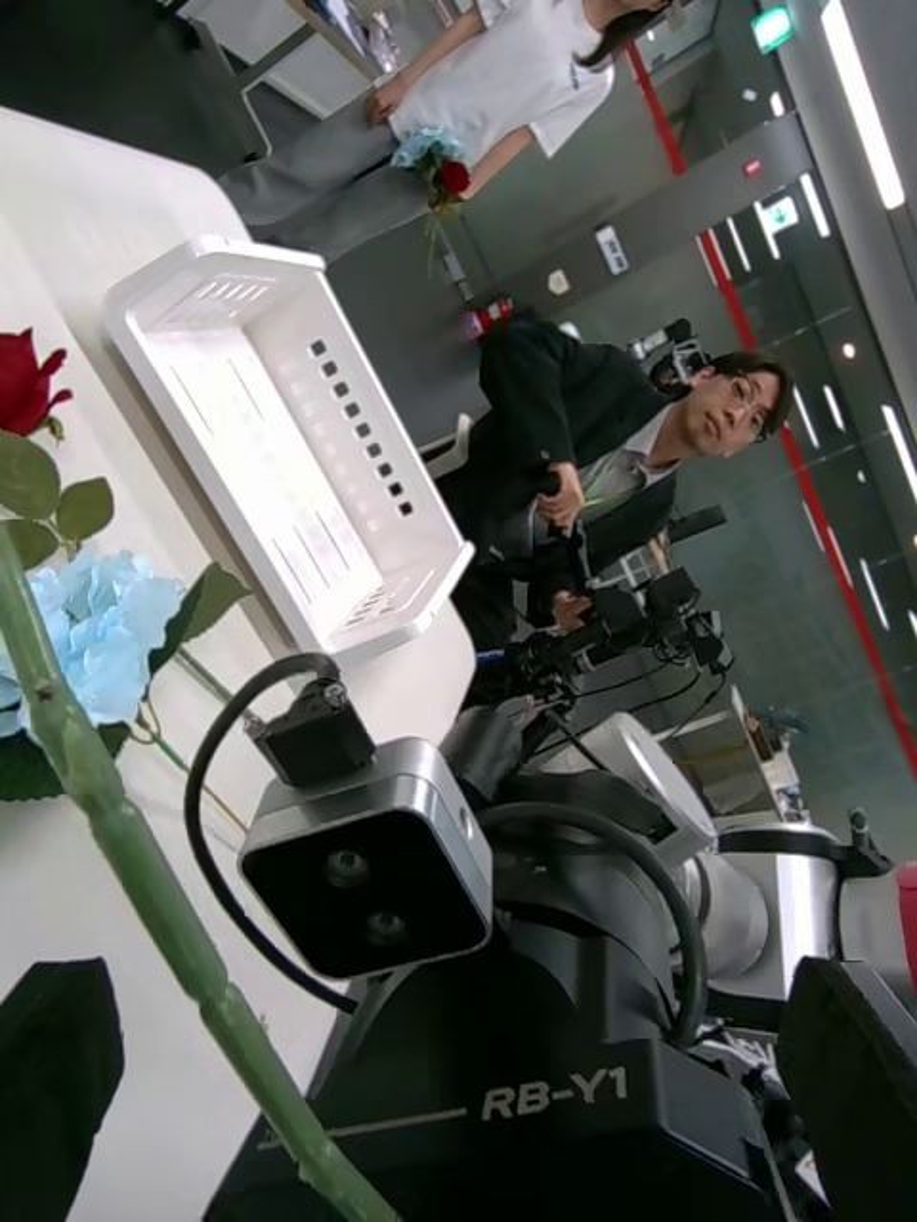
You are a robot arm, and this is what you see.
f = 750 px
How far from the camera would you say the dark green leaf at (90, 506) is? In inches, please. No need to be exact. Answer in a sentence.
The estimated depth of the dark green leaf at (90, 506) from the camera is 19 inches.
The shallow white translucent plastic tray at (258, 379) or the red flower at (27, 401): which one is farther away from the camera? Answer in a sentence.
Depth comparison of the shallow white translucent plastic tray at (258, 379) and the red flower at (27, 401): the farther is the shallow white translucent plastic tray.
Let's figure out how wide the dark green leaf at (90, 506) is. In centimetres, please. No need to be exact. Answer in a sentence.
The true width of the dark green leaf at (90, 506) is 4 centimetres.
